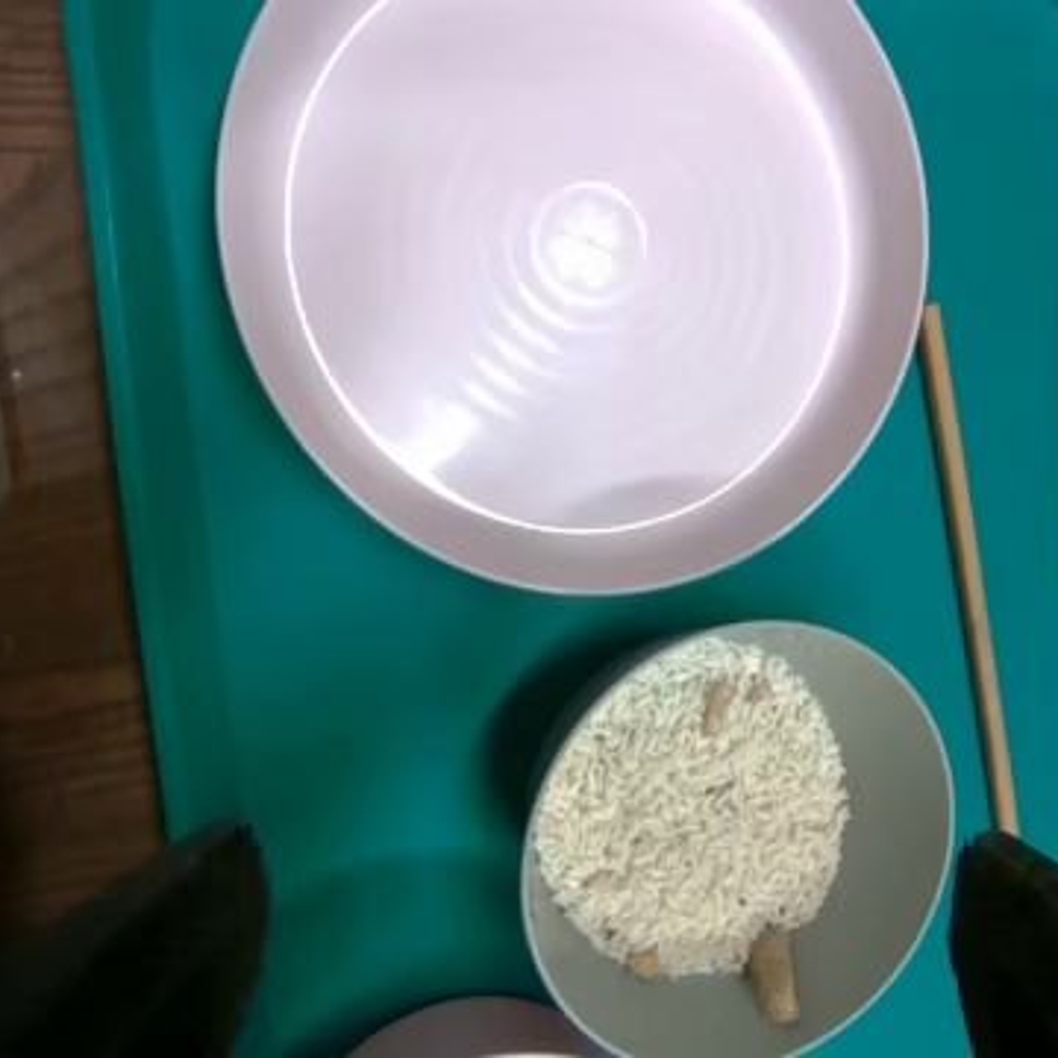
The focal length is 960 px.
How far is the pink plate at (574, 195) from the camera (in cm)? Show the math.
Actual size ≈ 18.4 cm
Edges: (230, 296), (921, 296)
Apparent size = 921 − 230 = 691 px
Depth = focal length × actual size / apparent size = 960 × 18.4 / 691 = 25.6 cm
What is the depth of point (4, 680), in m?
0.233
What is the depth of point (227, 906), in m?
0.087
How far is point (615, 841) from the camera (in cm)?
26.5
